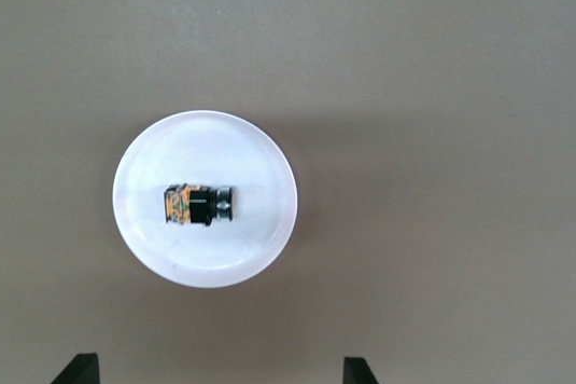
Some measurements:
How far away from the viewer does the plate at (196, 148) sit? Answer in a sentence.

In camera coordinates, the plate at (196, 148) has a depth of 41.6cm.

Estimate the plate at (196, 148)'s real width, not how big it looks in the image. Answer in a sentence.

The plate at (196, 148) is roughly 18.3cm across.

